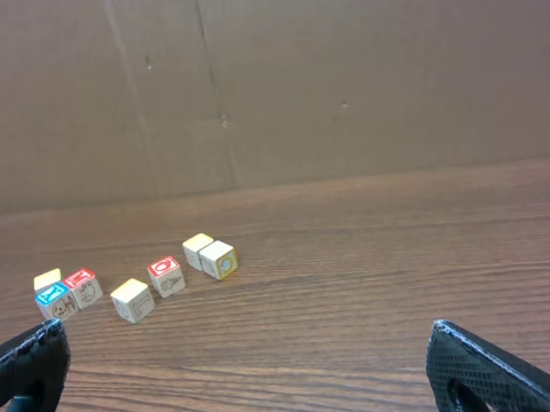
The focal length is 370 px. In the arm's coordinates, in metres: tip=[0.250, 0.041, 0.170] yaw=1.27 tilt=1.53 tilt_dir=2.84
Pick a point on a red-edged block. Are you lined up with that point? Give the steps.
Red-edged block: at (165, 274)
Where the gripper would land if lowered straight down: below the image
Gap right in the image ≈ -0.122 m
Gap up in the image ≈ 0.266 m
Image right, in the arm's axes = (cos(yaw), sin(yaw)) = (cos(1.27), sin(1.27)) = (0.296, 0.955)
Image up, in the arm's axes = (-sin(yaw), cos(yaw)) = (-0.955, 0.296)
Move = gap right · image right + gap up · image up = -0.122 · (0.296, 0.955) + 0.266 · (-0.955, 0.296) = (-0.290, -0.038) m
Target = tip + move = (0.250, 0.041) + (-0.290, -0.038) = (-0.040, 0.003) m
Length of the move = √((-0.290)² + (-0.038)²) = 0.292 m
Lined up (within 0.02 m)? 0.292 ≥ 0.02, so no
